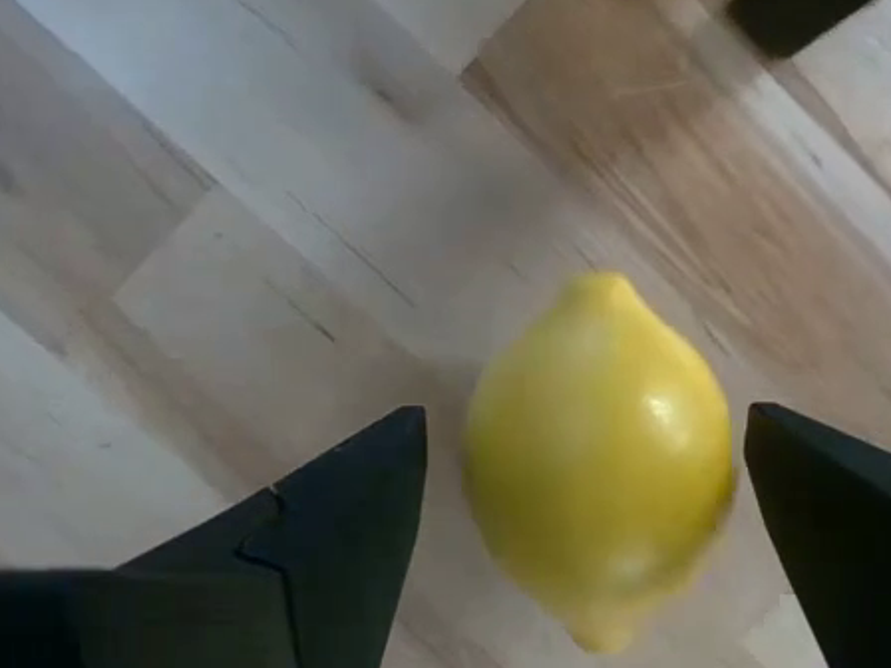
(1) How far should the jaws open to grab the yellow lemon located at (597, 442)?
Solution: Approximately 5 cm.
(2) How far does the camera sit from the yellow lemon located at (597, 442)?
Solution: I'd estimate 9 cm.
